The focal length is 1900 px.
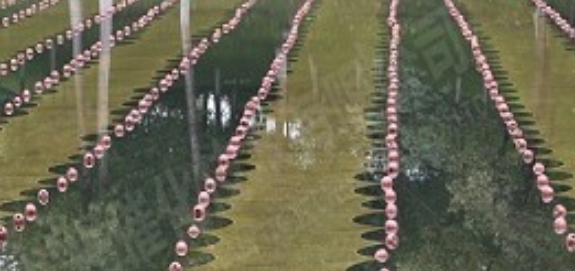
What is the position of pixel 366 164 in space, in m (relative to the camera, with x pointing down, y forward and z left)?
(0.20, 13.11, -0.54)

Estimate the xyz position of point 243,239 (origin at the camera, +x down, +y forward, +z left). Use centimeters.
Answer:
(59, 1084, 25)

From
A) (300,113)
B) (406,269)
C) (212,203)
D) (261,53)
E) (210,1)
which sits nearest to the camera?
(406,269)

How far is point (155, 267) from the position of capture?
33.1 ft

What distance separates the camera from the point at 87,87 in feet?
56.5

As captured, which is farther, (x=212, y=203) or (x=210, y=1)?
(x=210, y=1)

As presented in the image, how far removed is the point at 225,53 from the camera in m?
19.4

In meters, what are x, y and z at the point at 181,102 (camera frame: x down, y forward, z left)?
(-0.28, 16.02, 0.89)

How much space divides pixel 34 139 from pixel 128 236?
12.2ft

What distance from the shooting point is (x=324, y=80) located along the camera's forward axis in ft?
57.0

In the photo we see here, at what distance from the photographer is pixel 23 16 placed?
24.1 m

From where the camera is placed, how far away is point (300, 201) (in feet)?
39.2

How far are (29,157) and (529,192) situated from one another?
12.2 ft

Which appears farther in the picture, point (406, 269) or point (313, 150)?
point (313, 150)

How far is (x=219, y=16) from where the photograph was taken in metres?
23.2

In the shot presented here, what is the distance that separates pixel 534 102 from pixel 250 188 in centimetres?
410

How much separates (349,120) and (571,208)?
3785mm

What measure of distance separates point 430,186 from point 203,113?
11.9ft

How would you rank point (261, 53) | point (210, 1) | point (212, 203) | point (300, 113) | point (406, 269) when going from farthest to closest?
point (210, 1)
point (261, 53)
point (300, 113)
point (212, 203)
point (406, 269)

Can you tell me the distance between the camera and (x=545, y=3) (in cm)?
2391

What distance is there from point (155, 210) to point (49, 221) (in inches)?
26.2

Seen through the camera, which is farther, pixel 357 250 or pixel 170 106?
pixel 170 106

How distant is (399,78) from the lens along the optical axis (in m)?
17.3
